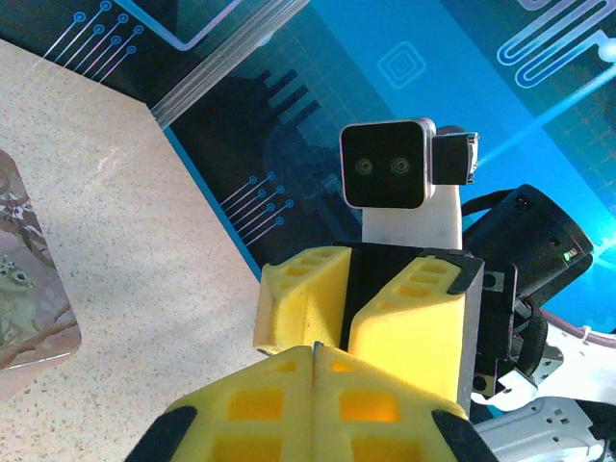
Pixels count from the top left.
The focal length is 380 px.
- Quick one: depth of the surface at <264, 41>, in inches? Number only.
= 32.1
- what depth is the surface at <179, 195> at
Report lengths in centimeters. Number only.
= 69.3
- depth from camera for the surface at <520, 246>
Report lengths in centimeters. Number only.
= 22.1
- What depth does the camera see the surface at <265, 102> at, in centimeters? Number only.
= 81.8
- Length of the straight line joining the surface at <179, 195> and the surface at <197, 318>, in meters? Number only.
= 0.271
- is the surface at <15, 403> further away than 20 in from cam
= Nope
